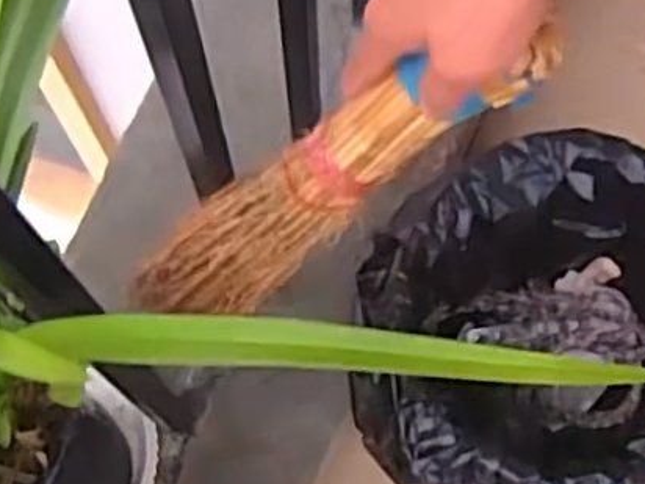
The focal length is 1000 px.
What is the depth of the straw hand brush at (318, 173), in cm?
55.3
